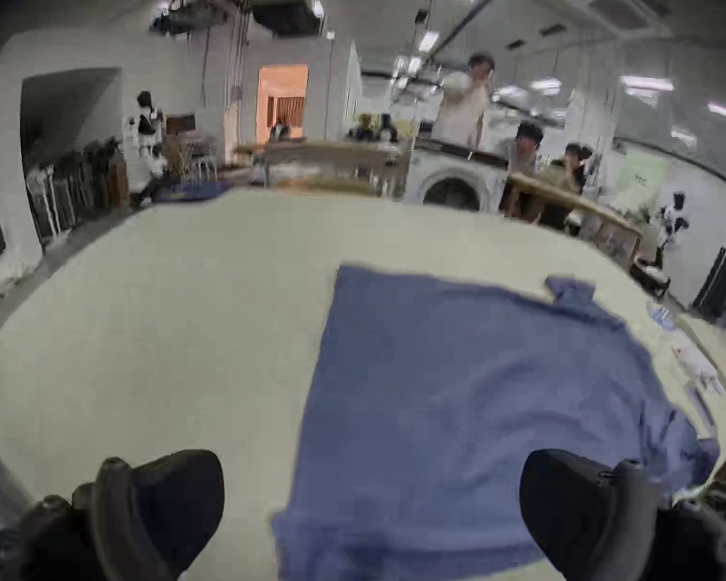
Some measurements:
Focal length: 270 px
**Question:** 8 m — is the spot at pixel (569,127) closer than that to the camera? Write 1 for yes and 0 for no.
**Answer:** 1

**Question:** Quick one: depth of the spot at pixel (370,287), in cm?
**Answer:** 44.1

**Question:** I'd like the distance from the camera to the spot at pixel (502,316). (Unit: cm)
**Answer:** 41.2

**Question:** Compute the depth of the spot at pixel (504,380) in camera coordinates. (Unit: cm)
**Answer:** 30.0

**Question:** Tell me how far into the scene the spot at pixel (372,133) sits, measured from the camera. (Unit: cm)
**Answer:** 252.3

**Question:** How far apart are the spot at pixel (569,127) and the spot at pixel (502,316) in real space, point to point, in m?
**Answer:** 7.535

